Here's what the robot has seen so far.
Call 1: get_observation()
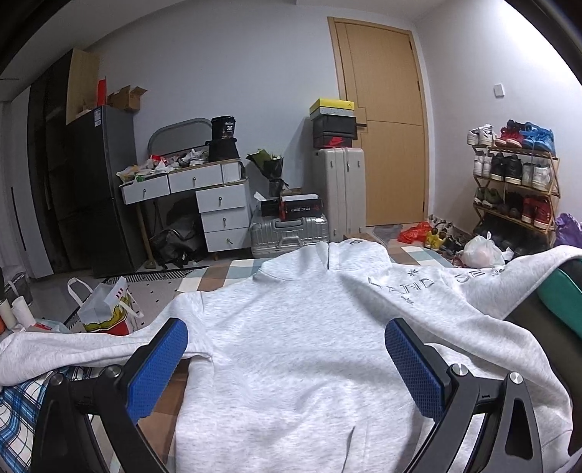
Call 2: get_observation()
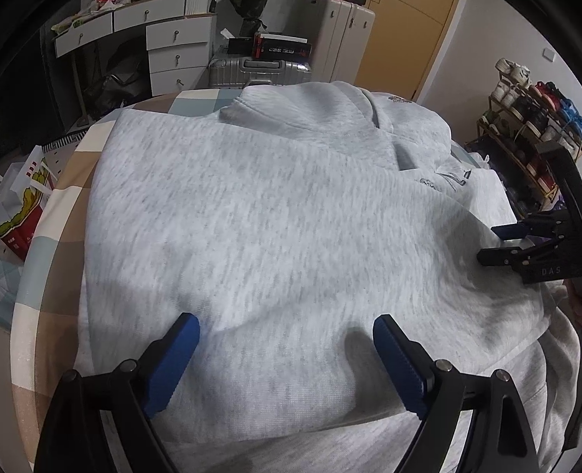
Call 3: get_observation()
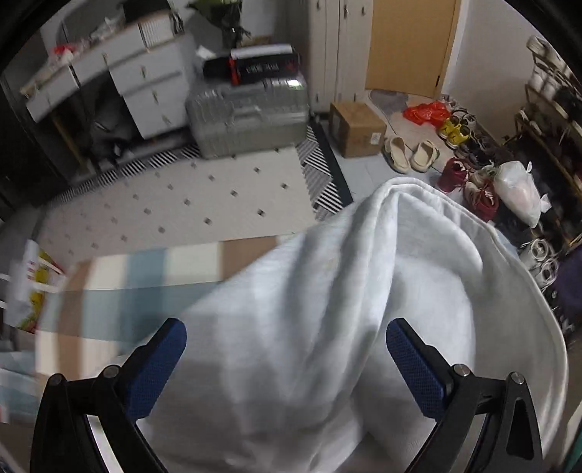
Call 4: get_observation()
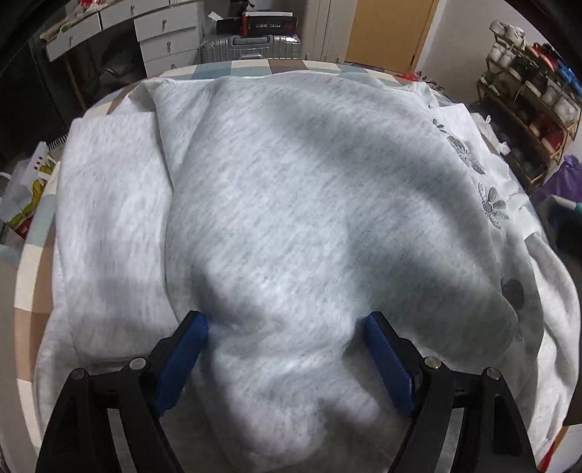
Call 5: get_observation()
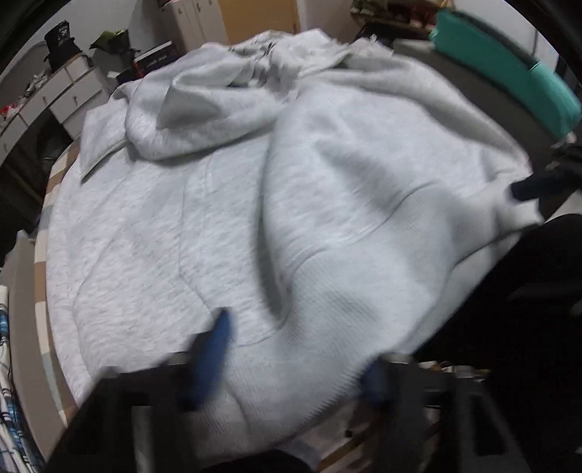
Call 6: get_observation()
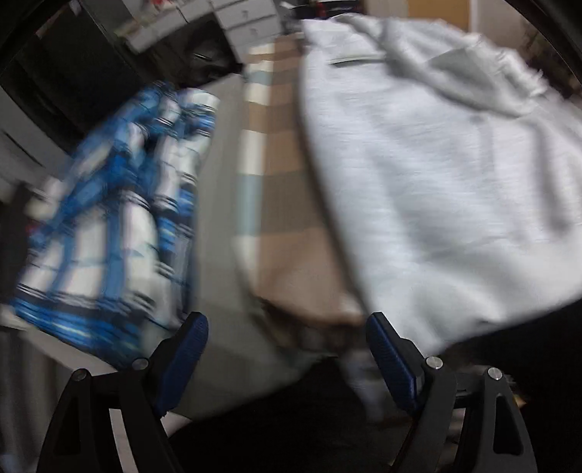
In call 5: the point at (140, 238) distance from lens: 15.9cm
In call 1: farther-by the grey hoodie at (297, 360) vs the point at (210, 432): 13.7cm
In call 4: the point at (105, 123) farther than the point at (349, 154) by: 6.6cm
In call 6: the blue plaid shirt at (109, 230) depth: 13.3cm
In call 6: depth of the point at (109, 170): 14.2cm
